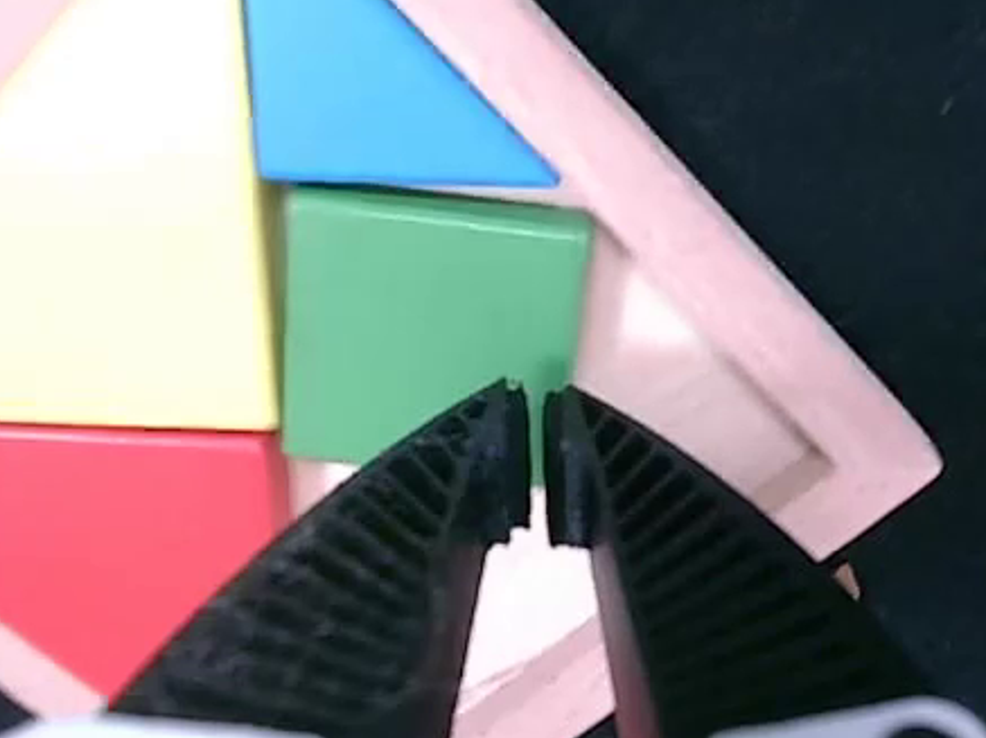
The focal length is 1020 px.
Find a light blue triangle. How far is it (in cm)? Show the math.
Position in the image: (357, 62)
Endpoints: (256, 154), (402, 13)
Apparent size = sqrt((402 - 256)**2 + (154 - 13)**2) = 203 px
True size ~ 2.4 cm
Depth = focal length * true size / apparent size = 1020 * 2.4 / 203 = 12.1 cm
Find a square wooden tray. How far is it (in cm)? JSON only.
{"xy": [795, 369], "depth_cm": 13.3}
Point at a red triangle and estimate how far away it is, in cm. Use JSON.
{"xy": [73, 536], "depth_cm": 13.8}
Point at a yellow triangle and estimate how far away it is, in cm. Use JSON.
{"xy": [95, 231], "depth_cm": 12.4}
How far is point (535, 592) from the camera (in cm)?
14.8
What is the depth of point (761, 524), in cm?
10.3
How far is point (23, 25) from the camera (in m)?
0.116
